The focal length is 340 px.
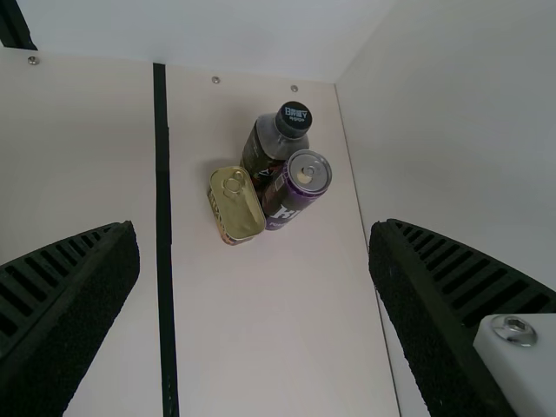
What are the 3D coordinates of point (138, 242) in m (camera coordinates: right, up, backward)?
(-0.182, -0.045, -0.442)

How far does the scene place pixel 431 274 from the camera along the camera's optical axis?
0.084m

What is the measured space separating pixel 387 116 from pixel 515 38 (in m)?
0.197

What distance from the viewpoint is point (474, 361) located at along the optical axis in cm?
6.2

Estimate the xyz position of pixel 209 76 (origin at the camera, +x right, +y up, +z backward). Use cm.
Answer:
(-11.4, 21.8, -56.3)

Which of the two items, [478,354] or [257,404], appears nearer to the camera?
[478,354]

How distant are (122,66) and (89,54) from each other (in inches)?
1.89

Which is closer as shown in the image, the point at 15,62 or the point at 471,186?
the point at 471,186

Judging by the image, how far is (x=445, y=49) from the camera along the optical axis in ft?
1.333

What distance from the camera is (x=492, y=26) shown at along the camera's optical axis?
0.350m

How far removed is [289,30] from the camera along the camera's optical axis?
513mm

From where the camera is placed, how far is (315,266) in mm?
514

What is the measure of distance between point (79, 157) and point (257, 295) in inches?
11.96

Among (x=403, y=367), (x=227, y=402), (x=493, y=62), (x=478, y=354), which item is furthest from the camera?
(x=403, y=367)

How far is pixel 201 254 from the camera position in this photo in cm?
46.4

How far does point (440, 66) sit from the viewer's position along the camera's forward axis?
416 millimetres

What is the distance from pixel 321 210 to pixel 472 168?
232 mm

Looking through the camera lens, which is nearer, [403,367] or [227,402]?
[227,402]

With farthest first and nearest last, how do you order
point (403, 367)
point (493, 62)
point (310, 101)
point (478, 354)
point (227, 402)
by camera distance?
point (310, 101)
point (403, 367)
point (227, 402)
point (493, 62)
point (478, 354)

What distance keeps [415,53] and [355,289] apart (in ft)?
1.133

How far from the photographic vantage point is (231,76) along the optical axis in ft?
1.892

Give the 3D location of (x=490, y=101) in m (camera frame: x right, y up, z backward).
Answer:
(0.222, 0.112, -0.355)

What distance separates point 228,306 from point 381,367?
9.62 inches
